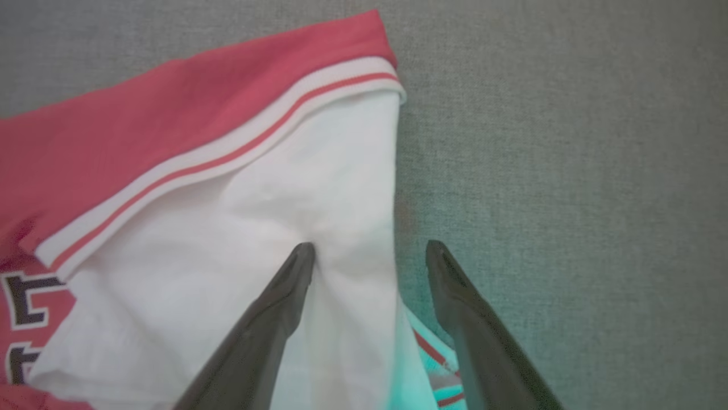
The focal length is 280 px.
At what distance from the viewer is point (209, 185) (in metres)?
0.11

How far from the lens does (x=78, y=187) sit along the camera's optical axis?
0.378ft

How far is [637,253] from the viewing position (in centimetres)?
12.6

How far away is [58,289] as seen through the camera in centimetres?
10.7

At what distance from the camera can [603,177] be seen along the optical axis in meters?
0.13

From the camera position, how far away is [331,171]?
4.03 inches

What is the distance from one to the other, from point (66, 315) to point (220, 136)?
9.4cm

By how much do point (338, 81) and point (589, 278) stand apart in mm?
136

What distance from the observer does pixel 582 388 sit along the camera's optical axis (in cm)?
11.9

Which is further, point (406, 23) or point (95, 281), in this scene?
point (406, 23)

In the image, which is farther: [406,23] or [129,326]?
[406,23]

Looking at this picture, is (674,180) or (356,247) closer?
(356,247)

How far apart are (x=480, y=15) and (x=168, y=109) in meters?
0.16

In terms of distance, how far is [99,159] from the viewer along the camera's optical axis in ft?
0.38

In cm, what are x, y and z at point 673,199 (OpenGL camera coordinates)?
(15.1, 1.4, -13.0)

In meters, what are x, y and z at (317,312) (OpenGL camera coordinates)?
(-0.018, -0.031, -0.104)

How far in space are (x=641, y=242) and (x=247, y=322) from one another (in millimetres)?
169

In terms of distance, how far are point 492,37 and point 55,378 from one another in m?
0.24

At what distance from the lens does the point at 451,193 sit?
4.96 inches

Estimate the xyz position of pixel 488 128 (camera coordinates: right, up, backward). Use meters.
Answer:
(0.058, 0.047, -0.131)

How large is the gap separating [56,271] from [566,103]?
0.24 m
